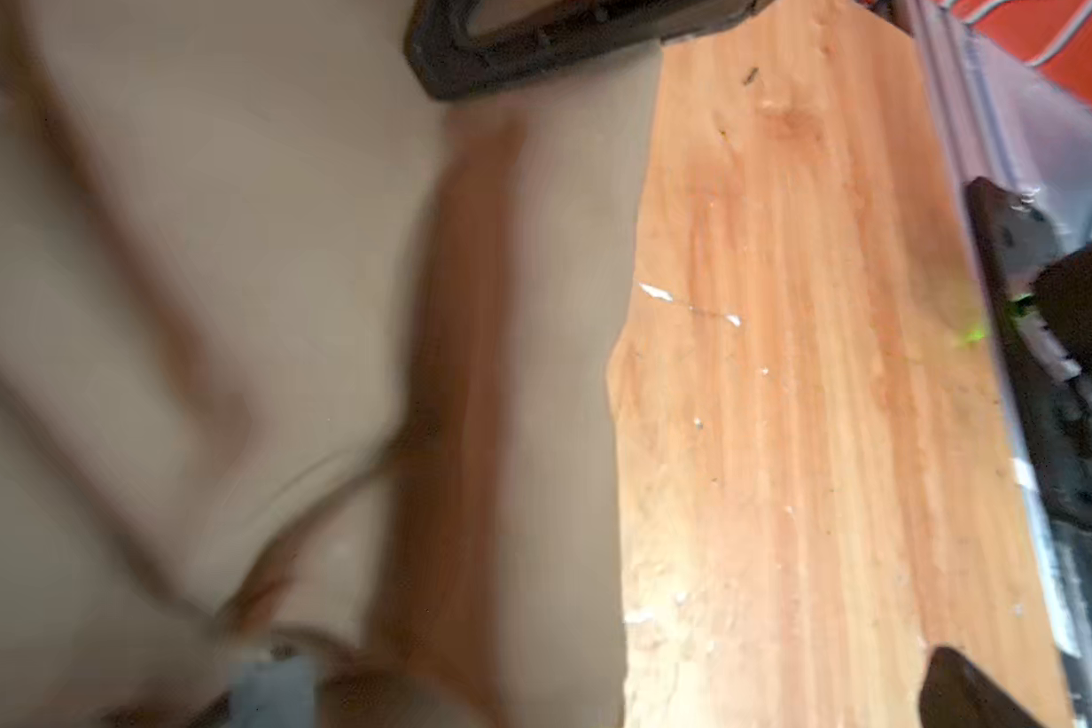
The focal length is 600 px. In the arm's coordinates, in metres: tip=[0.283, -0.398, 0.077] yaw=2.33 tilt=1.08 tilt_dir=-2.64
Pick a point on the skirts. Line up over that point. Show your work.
Skirts: at (128, 287)
Going straight down, the gripper lands at: (510, 696)
Offset right in the picture ≈ -0.090 m
Offset up in the picture ≈ 0.058 m
Picture right, in the arm's axes = (cos(yaw), sin(yaw)) = (cos(2.33), sin(2.33)) = (-0.688, 0.725)
Picture up, in the arm's axes = (-sin(yaw), cos(yaw)) = (-0.725, -0.688)
Move = offset right · picture right + offset up · picture up = -0.090 · (-0.688, 0.725) + 0.058 · (-0.725, -0.688) = (0.020, -0.105) m
Goal = tip + move = (0.283, -0.398) + (0.020, -0.105) = (0.303, -0.503) m
Distance to move = √(0.020² + (-0.105)²) = 0.107 m
Already lined up (within 0.02 m)? 0.107 ≥ 0.02, so no
